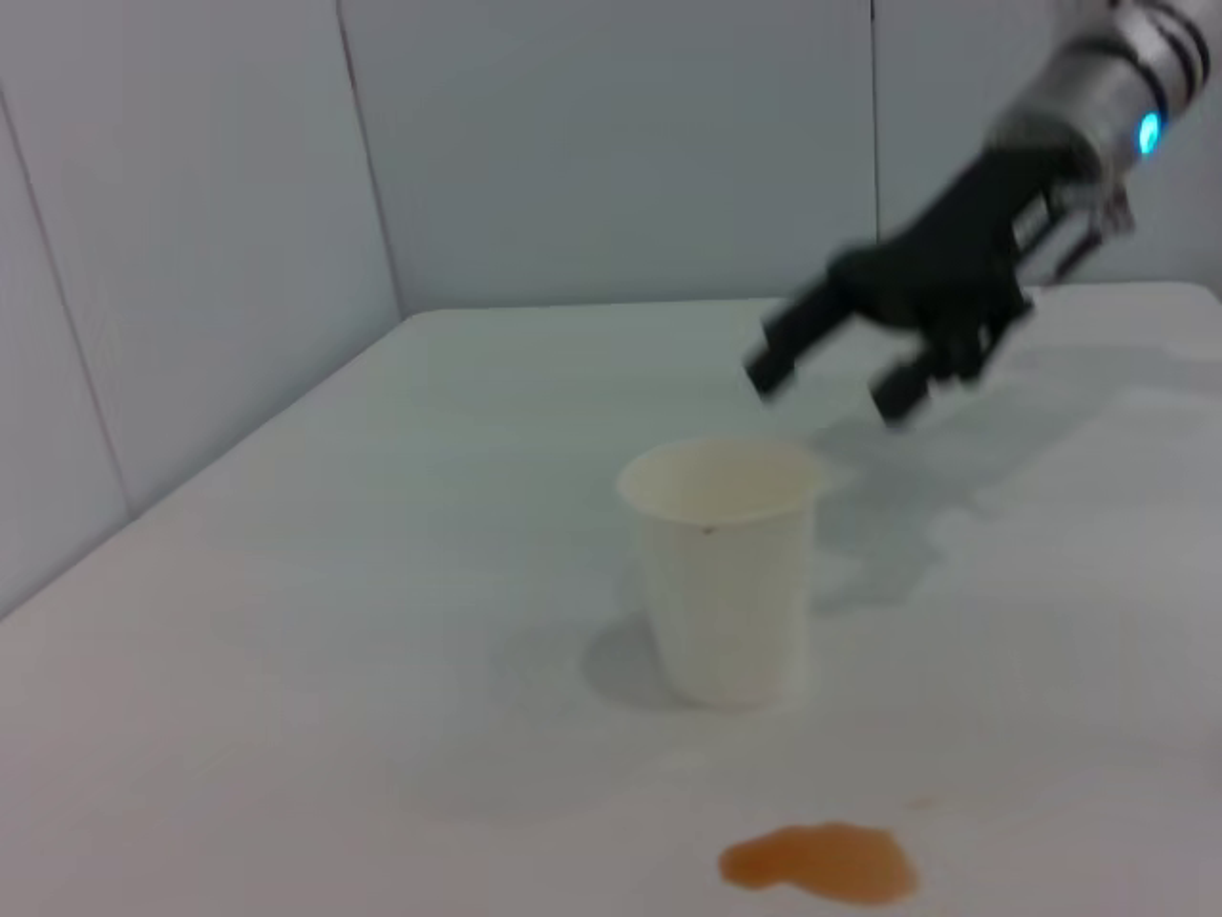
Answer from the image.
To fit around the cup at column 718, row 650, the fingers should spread 2 in.
